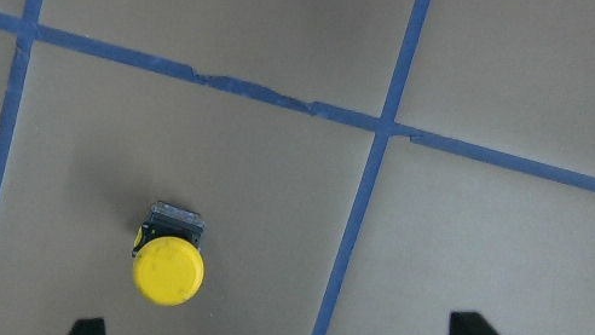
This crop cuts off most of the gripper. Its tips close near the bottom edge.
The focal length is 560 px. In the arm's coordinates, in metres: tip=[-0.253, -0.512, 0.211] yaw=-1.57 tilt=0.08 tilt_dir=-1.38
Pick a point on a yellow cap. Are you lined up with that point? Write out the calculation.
Yellow cap: at (169, 264)
Spot straight below the gripper: (224, 181)
Gap right in the image ≈ -0.035 m
Gap up in the image ≈ -0.029 m
Image right, in the arm's axes = (cos(yaw), sin(yaw)) = (cos(-1.57), sin(-1.57)) = (0.001, -1.000)
Image up, in the arm's axes = (-sin(yaw), cos(yaw)) = (1.000, 0.001)
Move = gap right × image right + gap up × image up = -0.035 × (0.001, -1.000) + (-0.029) × (1.000, 0.001) = (-0.029, 0.035) m
Target = tip + move = (-0.253, -0.512) + (-0.029, 0.035) = (-0.282, -0.477) m
Distance to move = √((-0.029)² + 0.035²) = 0.045 m
Lined up (within 0.02 m)? 0.045 ≥ 0.02, so no
